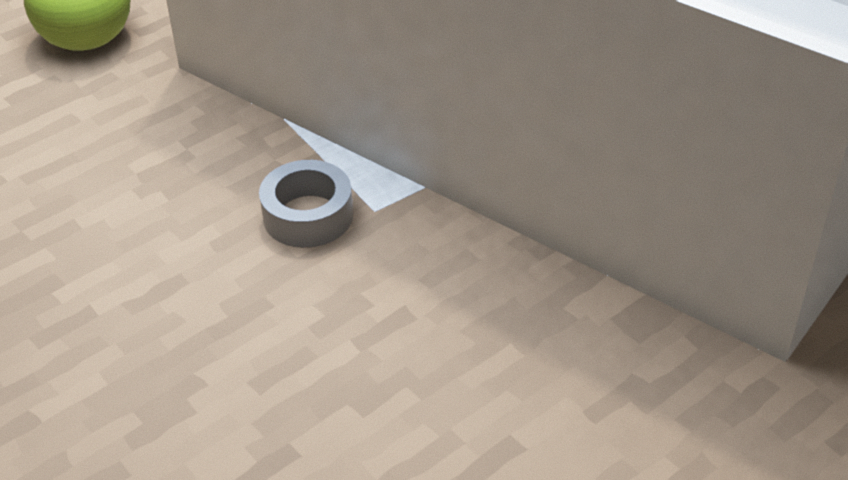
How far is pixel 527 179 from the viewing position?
630 millimetres

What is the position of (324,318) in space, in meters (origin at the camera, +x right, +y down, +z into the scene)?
(-0.049, 0.039, 0.618)

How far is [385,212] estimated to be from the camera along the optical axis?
2.204 ft

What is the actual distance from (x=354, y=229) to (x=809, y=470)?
25.8 cm

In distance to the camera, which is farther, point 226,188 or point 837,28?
point 837,28

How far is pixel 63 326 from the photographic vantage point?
617mm

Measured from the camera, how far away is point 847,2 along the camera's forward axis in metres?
0.80

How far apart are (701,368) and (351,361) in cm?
16.5

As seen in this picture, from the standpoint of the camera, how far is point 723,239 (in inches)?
22.47

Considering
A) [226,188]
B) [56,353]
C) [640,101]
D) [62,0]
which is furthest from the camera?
[62,0]

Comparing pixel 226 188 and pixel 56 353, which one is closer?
pixel 56 353

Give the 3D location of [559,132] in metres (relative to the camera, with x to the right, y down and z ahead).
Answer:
(0.064, -0.051, 0.596)

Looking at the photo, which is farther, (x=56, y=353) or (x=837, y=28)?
(x=837, y=28)

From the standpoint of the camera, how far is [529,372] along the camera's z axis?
59.1 centimetres

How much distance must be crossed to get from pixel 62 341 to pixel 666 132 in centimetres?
30.4

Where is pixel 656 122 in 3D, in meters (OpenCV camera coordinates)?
(0.103, -0.052, 0.554)

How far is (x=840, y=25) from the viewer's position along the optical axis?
782mm

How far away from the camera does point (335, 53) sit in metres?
0.67

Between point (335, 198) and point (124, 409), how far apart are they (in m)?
0.15

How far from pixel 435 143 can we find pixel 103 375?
0.20 meters

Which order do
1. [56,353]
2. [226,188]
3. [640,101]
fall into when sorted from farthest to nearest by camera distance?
[226,188] → [56,353] → [640,101]

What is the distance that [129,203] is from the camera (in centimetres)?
68.1

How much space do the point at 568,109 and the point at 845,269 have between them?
16.5 cm
